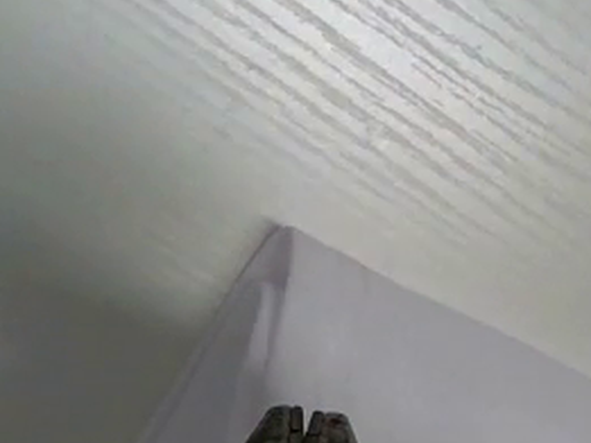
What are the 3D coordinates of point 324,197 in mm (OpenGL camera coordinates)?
(7, 5, -203)

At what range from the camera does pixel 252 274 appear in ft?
0.668

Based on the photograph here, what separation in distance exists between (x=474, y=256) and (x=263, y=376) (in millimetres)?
58

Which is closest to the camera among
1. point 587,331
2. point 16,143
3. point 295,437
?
point 295,437

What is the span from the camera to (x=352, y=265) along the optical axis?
20.7 cm

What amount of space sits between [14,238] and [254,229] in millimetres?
52

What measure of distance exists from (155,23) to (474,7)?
0.070m

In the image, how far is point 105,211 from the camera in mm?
197

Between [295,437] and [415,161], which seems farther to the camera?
[415,161]

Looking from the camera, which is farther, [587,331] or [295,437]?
[587,331]

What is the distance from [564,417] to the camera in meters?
0.221

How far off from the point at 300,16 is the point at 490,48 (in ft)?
0.143

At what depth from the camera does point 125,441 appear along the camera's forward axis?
20.5cm

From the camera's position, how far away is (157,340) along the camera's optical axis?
203 mm

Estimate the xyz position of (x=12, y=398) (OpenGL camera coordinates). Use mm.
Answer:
(-64, -40, -200)

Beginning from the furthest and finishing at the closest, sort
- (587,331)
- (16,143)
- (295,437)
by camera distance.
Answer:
(587,331)
(16,143)
(295,437)

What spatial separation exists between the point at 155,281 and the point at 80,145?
3.3 centimetres

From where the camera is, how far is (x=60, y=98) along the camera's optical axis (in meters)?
0.192

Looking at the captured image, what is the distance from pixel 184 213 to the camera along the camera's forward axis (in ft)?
0.654

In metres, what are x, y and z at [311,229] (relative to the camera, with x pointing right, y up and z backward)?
(0.004, -0.002, -0.204)

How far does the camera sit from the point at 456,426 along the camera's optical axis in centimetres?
21.7
